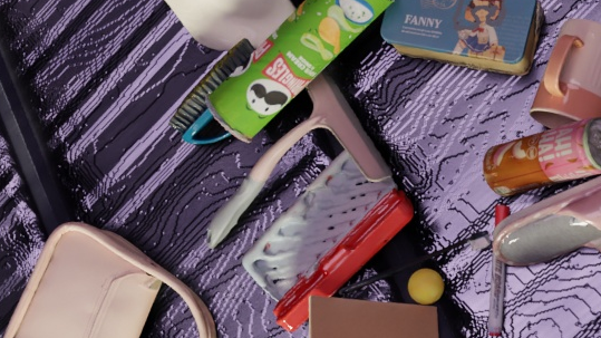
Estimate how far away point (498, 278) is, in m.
1.125
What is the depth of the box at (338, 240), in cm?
115.4
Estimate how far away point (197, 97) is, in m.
1.192
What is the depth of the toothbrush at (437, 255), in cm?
113.0
